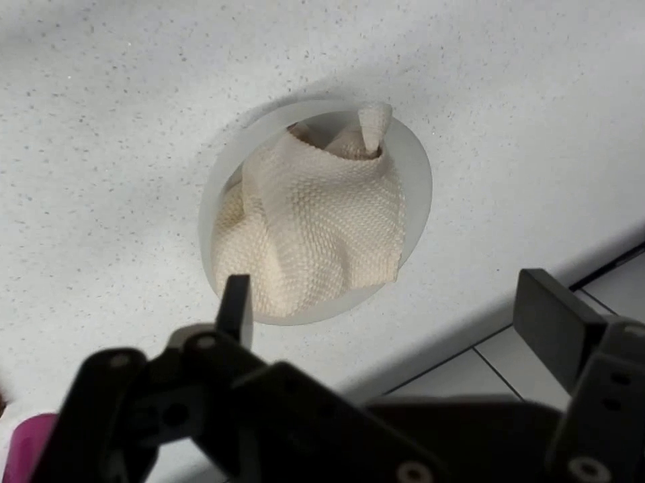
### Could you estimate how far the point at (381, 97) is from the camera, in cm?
About 43.7cm.

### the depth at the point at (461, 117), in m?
About 0.489m.

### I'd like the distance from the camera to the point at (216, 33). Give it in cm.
About 34.8cm.

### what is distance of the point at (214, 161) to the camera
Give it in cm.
About 40.4cm.

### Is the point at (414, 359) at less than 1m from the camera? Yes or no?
Yes.

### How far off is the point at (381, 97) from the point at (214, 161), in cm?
About 15.7cm.

